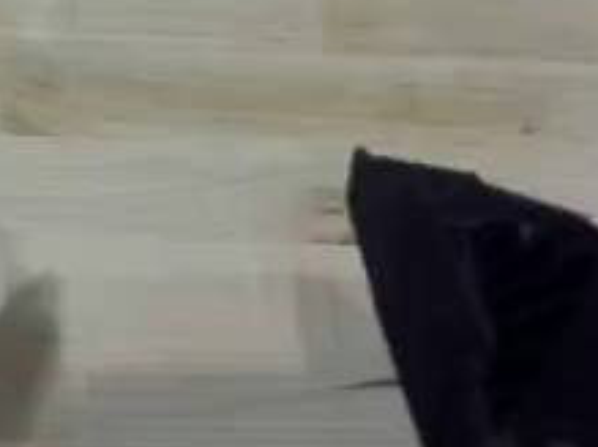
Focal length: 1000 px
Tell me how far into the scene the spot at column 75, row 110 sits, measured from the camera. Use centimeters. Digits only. 43.4
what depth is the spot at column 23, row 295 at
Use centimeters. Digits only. 41.0
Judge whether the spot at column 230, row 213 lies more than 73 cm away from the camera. no
